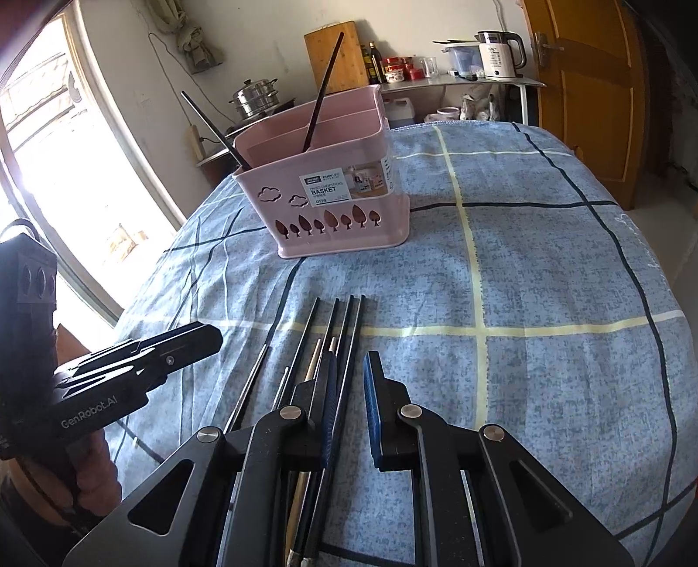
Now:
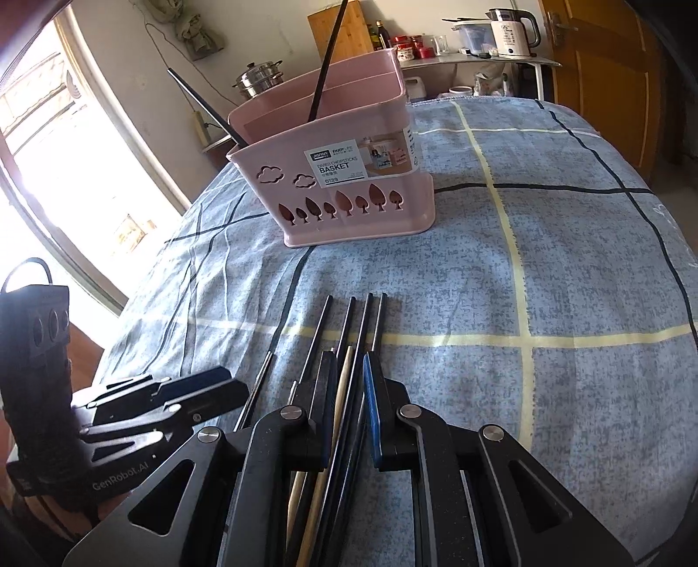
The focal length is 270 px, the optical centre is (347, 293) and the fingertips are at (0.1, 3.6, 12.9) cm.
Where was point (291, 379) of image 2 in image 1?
[284, 365]
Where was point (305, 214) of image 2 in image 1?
[297, 229]
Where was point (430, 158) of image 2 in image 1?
[408, 181]
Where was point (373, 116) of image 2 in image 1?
[356, 149]
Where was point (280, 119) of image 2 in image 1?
[279, 145]
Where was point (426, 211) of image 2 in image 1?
[401, 228]
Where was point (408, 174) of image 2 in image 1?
[385, 196]
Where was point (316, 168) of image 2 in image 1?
[309, 190]
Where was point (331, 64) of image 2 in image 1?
[325, 97]
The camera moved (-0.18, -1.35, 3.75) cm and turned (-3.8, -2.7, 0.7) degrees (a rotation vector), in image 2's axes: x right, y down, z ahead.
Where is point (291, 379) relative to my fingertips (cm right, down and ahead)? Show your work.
Same point in image 1: (284, 365)
Lens distortion: small
Without the rotation = (284, 365) rotated by (3.8, 2.7, -0.7) degrees = (299, 346)
Shift in y = 346 − 379 = -33 px
Pixels from centre = 346 − 293 = 53 px
Depth = (focal length × move down − pixels from centre × move ahead) / shift = (270 × (-1.35) − 53 × 3.75) / (-33) = (-364.5 − 198.75) / (-33) = -563.25 / (-33) = 17.1 cm
Right of the camera ≈ -3.7 cm
Down from the camera ≈ 5.8 cm
From the fingertips = (right, down, depth) − fingertips = (-3.7, 5.8, 17.1) − (0.1, 3.6, 12.9) = (-3.8, 2.2, 4.2) cm
Is that point where the fingertips would close? no
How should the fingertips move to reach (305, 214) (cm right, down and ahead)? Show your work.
Same point in image 1: (297, 229)
Lens distortion: small
Without the rotation = (297, 229) rotated by (3.8, 2.7, -0.7) degrees = (308, 211)
Shift in x = 308 − 305 = 3 px, too small to triangulate
Depth by eye ≈ 23.2 cm
Right of the camera ≈ -3.8 cm
Down from the camera ≈ -7.0 cm
From the fingertips = (right, down, depth) − fingertips = (-3.8, -7.0, 23.2) − (0.1, 3.6, 12.9) = (-3.9, -10.6, 10.3) cm
Is that point where the fingertips would close? no
